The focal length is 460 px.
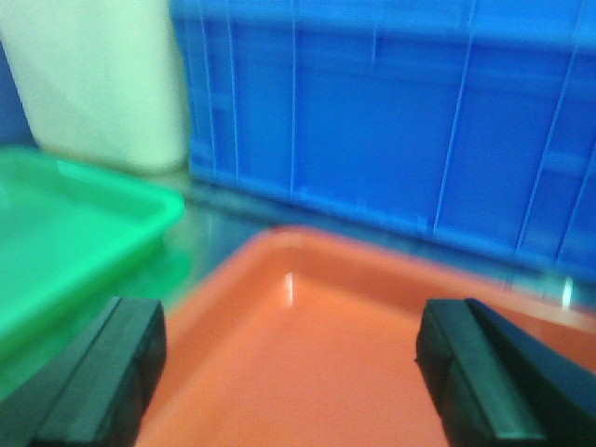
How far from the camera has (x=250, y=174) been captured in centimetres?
47.3

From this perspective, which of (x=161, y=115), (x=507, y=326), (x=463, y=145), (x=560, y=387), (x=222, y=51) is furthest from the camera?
(x=161, y=115)

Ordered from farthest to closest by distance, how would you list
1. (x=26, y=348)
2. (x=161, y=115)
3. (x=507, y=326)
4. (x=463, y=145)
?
(x=161, y=115), (x=463, y=145), (x=26, y=348), (x=507, y=326)

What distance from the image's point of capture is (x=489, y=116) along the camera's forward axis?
1.123 feet

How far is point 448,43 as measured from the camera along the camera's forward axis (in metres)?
0.34

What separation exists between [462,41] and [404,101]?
60 millimetres

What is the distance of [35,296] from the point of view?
284 mm

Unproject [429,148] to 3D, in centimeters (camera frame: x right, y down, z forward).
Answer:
(10.9, -4.9, 37.4)

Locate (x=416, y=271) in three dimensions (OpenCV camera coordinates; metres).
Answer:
(0.082, 0.043, 0.312)

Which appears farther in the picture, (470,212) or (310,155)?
(310,155)

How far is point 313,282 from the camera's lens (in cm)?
34.0

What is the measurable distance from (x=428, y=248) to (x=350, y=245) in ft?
0.30

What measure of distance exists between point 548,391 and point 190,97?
17.73 inches

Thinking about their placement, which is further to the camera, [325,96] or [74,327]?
[325,96]

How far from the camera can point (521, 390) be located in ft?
0.27

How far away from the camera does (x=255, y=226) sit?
1.392 ft

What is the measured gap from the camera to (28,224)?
0.42 m

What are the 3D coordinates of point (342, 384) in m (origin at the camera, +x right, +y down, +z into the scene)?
(0.027, 0.101, 0.264)

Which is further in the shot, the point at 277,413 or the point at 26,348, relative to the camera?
the point at 26,348

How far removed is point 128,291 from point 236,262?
8.8 centimetres

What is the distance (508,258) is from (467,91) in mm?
138

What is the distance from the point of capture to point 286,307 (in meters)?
0.32

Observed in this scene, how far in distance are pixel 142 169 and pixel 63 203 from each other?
0.318 ft
